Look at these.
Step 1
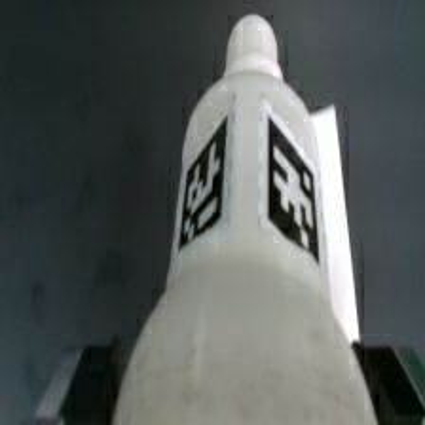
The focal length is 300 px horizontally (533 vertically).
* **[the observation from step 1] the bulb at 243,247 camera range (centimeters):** 6
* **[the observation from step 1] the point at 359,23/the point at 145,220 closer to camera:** point at 145,220
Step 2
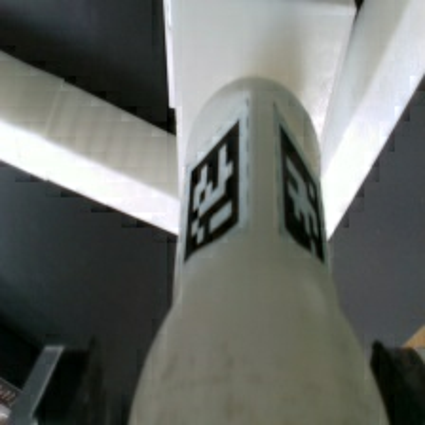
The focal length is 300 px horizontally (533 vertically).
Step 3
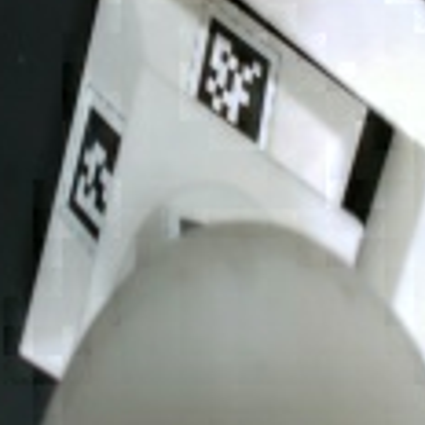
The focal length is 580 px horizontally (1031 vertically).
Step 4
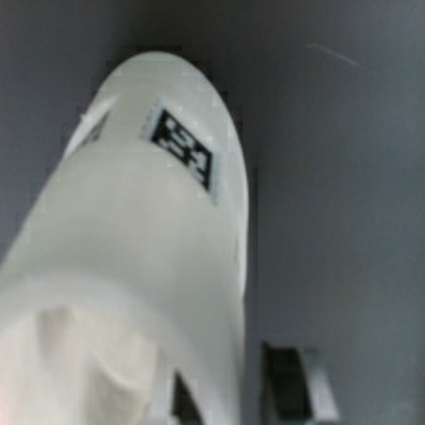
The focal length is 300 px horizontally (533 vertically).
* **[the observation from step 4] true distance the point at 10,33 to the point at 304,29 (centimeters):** 14
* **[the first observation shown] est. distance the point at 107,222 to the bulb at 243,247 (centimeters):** 14
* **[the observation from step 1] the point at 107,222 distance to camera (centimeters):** 19
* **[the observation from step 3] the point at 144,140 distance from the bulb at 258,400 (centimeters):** 6
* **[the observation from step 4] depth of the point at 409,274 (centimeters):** 17
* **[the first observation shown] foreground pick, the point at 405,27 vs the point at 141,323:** point at 141,323
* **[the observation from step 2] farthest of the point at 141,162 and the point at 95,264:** point at 95,264
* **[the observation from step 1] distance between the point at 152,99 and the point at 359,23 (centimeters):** 15
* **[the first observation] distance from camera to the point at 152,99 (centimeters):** 19
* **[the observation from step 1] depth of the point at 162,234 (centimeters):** 19
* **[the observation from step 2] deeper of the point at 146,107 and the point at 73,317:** point at 73,317
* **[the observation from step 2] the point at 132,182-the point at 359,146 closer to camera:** point at 359,146
